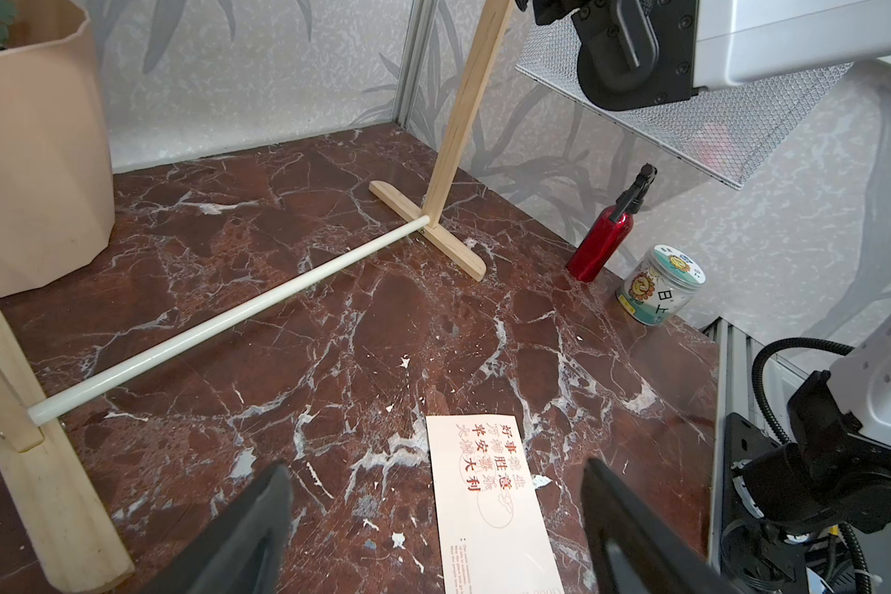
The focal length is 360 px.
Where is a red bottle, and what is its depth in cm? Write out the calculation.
Pixel: (612, 227)
Endpoints: (574, 277), (655, 168)
Apparent size = sqrt((655 - 574)^2 + (277 - 168)^2) = 136 px
True size ≈ 18.7 cm
Distance from the camera = focal length * true size / apparent size = 360 * 18.7 / 136 = 49.5 cm
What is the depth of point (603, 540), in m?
0.082
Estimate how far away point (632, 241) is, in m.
0.659
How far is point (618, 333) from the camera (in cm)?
51.1
